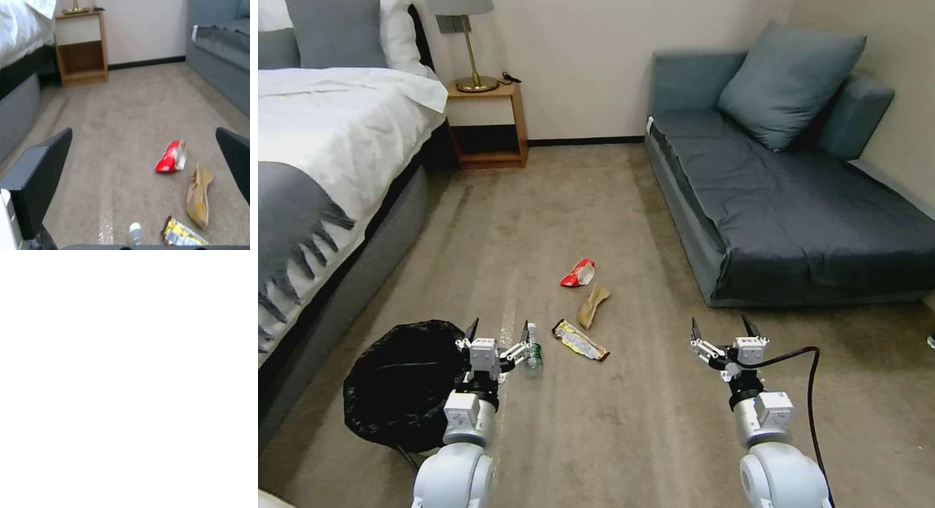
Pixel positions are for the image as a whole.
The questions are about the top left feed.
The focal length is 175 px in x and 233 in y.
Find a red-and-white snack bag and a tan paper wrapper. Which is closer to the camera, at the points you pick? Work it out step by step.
Red-and-white snack bag: pixel (170, 157), depth ~ 68.0 cm
Tan paper wrapper: pixel (198, 194), depth ~ 52.8 cm
Depths: 52.8 < 68.0
Closer: tan paper wrapper
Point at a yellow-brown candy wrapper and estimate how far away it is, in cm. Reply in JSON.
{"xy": [180, 233], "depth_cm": 48.7}
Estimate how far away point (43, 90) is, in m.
1.56
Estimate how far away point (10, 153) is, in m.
0.87
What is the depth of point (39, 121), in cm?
110.3
